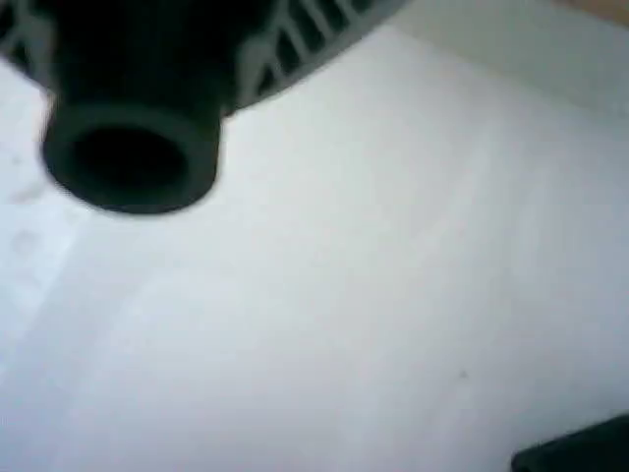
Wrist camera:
Q: what is distance of the black cylindrical sleeve at (x=128, y=157) to the camera
A: 0.069 m
Q: how much farther is the point at (x=172, y=272) compared to the point at (x=100, y=175)
A: 0.155 m
Q: How much distance lies between the black cylindrical sleeve at (x=128, y=157) and the point at (x=172, y=272), point to point?
A: 0.163 m
Q: Give the depth of the point at (x=139, y=186) relative to the camera.
A: 0.069 m
Q: So how far away from us is the point at (x=113, y=191) in this picture?
A: 0.069 m
Q: Estimate depth: the point at (x=2, y=104).
A: 0.201 m
Q: What is the depth value of the point at (x=166, y=184)?
A: 0.069 m
Q: how far is the point at (x=134, y=197) from the point at (x=139, y=186) in real life
A: 0.002 m
